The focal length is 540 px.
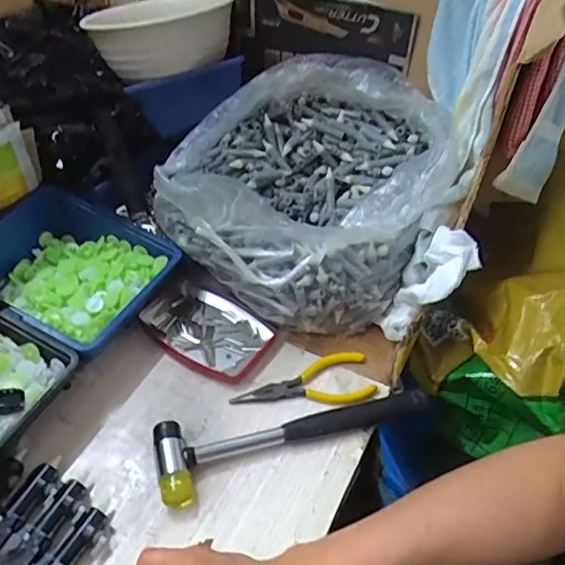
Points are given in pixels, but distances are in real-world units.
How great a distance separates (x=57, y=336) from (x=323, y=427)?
23.4cm

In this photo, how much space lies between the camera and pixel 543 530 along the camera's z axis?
340mm

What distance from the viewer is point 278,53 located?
65.8 cm

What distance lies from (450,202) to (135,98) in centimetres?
34.6

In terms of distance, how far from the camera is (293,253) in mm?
485

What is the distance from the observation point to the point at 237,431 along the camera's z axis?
450 millimetres

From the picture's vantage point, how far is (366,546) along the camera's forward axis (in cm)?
34.4

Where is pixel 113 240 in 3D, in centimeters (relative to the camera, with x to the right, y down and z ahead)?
(-17.1, -4.3, 54.5)

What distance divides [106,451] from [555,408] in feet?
1.204

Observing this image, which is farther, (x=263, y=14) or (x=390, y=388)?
(x=263, y=14)

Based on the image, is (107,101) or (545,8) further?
(107,101)

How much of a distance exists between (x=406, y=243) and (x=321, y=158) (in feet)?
0.481

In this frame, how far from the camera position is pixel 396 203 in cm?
50.2

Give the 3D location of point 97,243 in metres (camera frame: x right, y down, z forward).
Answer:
(-0.190, -0.040, 0.552)

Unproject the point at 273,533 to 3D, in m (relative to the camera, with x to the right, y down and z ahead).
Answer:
(-0.007, 0.187, 0.401)

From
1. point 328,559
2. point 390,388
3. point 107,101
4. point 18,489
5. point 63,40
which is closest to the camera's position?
point 328,559

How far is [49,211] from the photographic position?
1.814ft

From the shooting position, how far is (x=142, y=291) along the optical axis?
503mm

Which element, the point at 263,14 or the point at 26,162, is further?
the point at 263,14

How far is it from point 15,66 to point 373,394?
1.564ft

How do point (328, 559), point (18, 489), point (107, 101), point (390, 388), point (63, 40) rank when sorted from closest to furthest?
point (328, 559), point (18, 489), point (390, 388), point (107, 101), point (63, 40)

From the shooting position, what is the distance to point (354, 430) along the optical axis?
459mm

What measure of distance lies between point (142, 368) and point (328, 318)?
17.9 cm
